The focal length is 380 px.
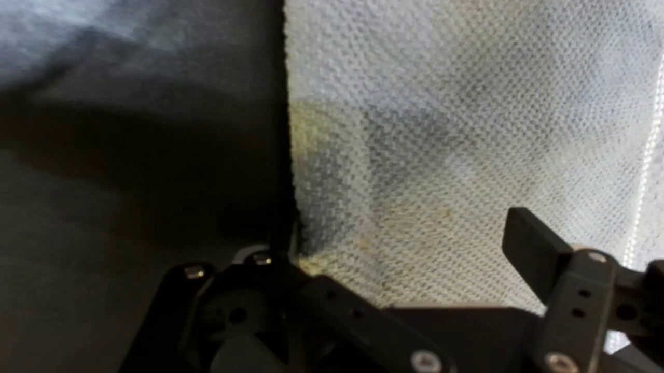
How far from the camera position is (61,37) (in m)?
0.108

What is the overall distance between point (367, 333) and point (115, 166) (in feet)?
0.313

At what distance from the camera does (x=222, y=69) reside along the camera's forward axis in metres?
0.130

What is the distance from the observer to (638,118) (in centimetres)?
25.6

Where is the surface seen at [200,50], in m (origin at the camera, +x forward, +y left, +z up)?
(0.126, 0.044, 0.045)

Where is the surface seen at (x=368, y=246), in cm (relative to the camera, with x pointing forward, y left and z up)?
(17.0, -1.5, -2.6)

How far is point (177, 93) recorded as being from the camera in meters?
0.125

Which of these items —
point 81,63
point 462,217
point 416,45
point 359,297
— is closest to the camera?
point 359,297

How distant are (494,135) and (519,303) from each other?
4.34 inches

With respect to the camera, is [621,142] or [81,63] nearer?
[81,63]

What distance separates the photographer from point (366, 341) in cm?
7.6

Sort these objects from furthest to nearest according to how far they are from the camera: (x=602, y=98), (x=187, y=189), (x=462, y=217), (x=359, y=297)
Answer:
(x=602, y=98)
(x=462, y=217)
(x=187, y=189)
(x=359, y=297)

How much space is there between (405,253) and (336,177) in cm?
5.5

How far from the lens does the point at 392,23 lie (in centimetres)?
15.3

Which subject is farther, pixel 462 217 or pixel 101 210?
pixel 462 217

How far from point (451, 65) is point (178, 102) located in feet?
0.385

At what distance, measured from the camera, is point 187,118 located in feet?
0.421

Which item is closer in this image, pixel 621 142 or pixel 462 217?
pixel 462 217

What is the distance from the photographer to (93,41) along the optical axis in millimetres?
112

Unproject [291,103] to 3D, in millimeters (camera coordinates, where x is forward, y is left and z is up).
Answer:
(142, 16, 32)

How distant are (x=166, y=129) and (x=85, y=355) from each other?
0.269ft

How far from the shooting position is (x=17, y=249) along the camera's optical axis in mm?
114

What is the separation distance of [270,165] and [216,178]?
0.021m
